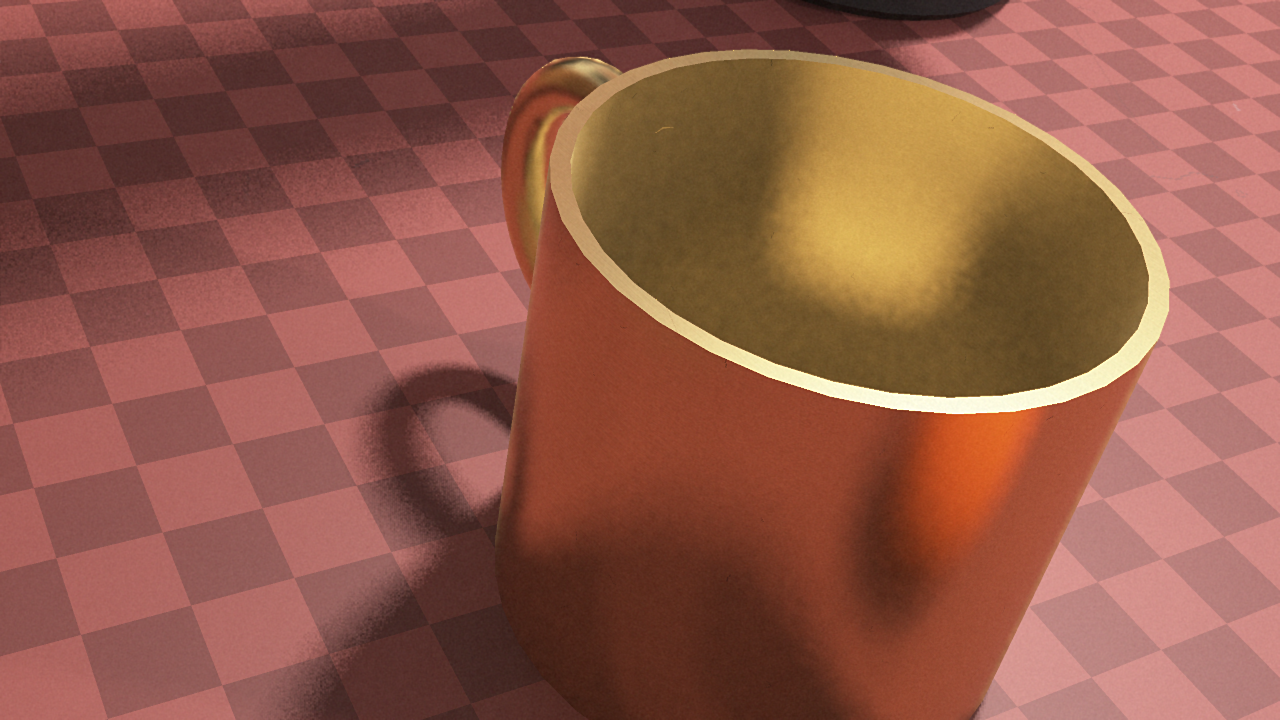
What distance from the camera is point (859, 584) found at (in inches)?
8.06

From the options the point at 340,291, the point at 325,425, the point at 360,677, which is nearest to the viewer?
the point at 360,677

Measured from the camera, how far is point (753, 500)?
19.8 cm

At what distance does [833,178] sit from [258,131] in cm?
15.4

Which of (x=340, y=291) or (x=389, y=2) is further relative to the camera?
(x=389, y=2)

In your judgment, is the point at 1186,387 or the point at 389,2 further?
the point at 389,2

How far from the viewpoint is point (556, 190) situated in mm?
210

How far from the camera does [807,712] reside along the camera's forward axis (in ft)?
0.73

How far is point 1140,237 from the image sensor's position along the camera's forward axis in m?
0.23

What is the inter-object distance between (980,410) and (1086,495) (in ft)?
0.41

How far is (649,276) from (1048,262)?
7.0 centimetres

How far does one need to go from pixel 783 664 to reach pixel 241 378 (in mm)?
127

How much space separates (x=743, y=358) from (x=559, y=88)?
0.304ft

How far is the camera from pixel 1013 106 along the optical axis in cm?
42.7

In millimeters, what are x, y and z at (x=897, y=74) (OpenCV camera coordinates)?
(44, -48, 254)

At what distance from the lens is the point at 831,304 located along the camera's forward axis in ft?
0.93

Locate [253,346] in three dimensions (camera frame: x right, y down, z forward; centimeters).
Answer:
(-7.6, -0.3, 29.5)

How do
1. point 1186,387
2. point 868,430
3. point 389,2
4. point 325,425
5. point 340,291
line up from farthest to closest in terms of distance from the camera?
point 389,2
point 1186,387
point 340,291
point 325,425
point 868,430

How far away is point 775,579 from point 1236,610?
0.403 feet

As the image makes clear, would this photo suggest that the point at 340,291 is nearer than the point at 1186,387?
Yes

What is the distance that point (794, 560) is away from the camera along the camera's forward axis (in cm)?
20.2

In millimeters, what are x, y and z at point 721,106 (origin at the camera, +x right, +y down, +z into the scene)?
(14, -43, 254)

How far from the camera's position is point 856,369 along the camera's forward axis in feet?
0.95
